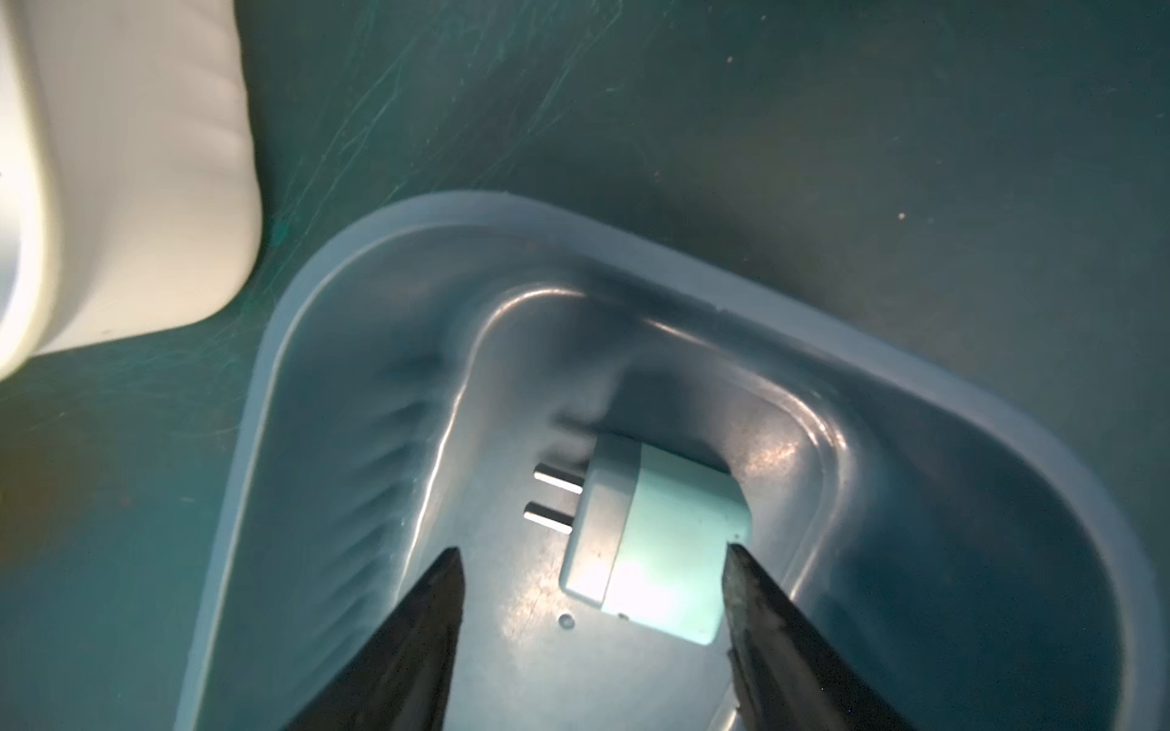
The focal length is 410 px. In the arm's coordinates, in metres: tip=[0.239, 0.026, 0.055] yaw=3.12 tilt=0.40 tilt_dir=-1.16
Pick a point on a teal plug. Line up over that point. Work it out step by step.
Teal plug: pixel (660, 519)
Going straight down, the gripper lands at: (615, 532)
Offset right in the picture ≈ 0.012 m
Offset up in the picture ≈ 0.004 m
Picture right, in the arm's axes = (cos(yaw), sin(yaw)) = (cos(3.12), sin(3.12)) = (-1.000, 0.022)
Picture up, in the arm's axes = (-sin(yaw), cos(yaw)) = (-0.022, -1.000)
Move = offset right × picture right + offset up × picture up = 0.012 × (-1.000, 0.022) + 0.004 × (-0.022, -1.000) = (-0.012, -0.004) m
New position = tip + move = (0.239, 0.026) + (-0.012, -0.004) = (0.227, 0.022) m
Length of the move = √((-0.012)² + (-0.004)²) = 0.013 m
Lined up already (within 0.02 m)? 0.013 < 0.02, so yes
